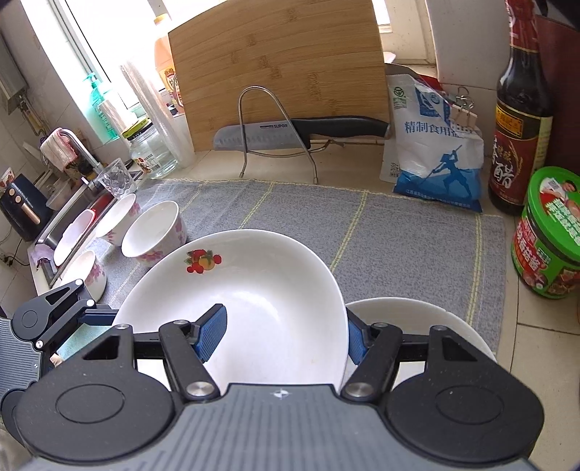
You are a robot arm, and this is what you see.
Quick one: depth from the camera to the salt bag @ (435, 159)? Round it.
About 0.25 m
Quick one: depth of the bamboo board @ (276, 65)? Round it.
About 0.31 m
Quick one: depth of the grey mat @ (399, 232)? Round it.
About 0.27 m
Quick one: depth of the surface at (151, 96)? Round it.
About 0.46 m
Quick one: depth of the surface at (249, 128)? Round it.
About 0.38 m
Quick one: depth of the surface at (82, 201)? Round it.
About 1.00 m
